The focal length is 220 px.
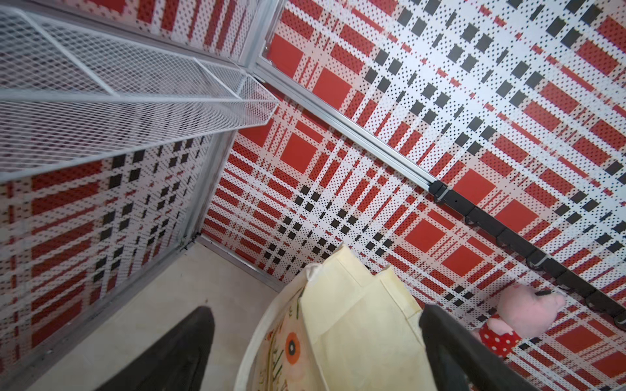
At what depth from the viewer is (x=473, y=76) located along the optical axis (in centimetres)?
40.7

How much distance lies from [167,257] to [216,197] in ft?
0.593

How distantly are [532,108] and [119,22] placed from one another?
629mm

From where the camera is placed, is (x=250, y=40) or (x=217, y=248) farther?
(x=217, y=248)

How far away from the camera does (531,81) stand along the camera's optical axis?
1.297ft

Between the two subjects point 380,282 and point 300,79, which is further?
point 300,79

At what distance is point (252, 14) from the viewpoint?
0.399 m

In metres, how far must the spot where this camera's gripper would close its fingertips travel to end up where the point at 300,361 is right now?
0.188

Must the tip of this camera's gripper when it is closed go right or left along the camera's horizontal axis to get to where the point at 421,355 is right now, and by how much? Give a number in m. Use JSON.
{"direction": "right", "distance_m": 0.155}

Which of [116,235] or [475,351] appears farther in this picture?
[116,235]

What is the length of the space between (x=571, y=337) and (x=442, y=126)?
0.635 metres

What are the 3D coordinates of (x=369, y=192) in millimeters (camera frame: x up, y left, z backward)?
(1, -129, -526)

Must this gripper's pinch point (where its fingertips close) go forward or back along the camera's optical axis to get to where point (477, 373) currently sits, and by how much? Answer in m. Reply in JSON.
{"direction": "back", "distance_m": 0.030}

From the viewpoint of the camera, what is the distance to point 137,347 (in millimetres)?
373

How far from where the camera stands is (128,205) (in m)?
0.370

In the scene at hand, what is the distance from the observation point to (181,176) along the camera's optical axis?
0.470 m

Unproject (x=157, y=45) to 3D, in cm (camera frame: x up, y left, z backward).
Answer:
(16.5, 18.9, -26.2)

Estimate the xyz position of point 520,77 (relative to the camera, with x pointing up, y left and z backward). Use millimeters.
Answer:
(196, -369, -396)

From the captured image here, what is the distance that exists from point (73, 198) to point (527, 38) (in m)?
0.720

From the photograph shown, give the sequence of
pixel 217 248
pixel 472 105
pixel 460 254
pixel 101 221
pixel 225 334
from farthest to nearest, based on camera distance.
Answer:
pixel 217 248 → pixel 460 254 → pixel 225 334 → pixel 472 105 → pixel 101 221

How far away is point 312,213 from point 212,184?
265mm

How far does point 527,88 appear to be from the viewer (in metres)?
0.400

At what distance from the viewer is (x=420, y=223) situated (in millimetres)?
533

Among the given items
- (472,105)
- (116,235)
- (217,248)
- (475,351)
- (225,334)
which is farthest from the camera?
(217,248)

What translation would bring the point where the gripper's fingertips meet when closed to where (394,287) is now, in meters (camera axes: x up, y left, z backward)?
(-0.099, -0.132, -0.275)

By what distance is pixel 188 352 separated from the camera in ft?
0.268

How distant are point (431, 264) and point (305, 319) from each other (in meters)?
0.442
